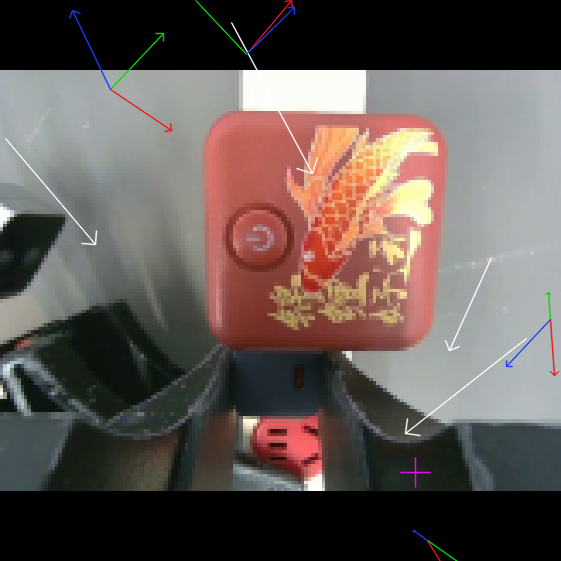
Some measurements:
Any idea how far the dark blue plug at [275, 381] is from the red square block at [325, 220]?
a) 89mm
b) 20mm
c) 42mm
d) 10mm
c

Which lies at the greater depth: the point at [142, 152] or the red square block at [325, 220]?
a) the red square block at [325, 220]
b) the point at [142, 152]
b

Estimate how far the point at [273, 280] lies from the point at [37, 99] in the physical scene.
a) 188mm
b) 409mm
a

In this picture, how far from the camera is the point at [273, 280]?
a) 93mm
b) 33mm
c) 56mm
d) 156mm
a

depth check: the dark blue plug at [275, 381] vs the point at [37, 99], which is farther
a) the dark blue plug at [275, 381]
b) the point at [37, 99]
b

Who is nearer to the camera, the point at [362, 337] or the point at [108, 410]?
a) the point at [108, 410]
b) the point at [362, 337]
b

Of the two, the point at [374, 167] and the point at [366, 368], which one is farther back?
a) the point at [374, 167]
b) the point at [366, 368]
b

